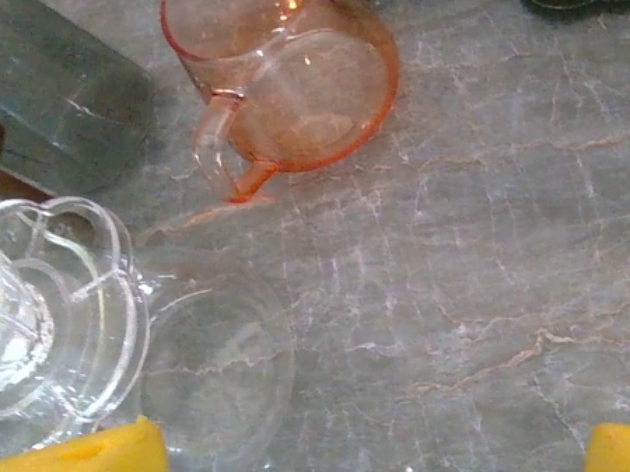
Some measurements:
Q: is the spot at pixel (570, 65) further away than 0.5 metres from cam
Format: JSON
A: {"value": false}
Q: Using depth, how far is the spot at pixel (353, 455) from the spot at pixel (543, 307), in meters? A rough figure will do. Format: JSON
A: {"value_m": 0.11}
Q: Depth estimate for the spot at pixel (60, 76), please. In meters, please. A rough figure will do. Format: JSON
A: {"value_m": 0.28}
